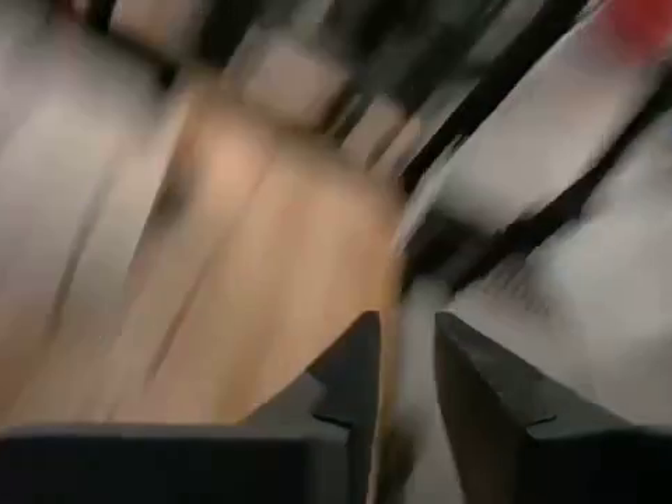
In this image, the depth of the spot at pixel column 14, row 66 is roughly 559 millimeters.
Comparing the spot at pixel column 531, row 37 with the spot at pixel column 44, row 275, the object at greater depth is the spot at pixel column 531, row 37.
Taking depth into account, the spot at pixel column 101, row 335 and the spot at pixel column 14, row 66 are 361 millimeters apart.
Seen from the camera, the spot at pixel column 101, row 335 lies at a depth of 424 millimeters.
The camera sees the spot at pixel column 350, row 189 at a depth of 727 millimeters.
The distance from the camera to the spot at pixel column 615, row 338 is 2297 millimeters.
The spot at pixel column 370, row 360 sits 79 millimeters from the camera.
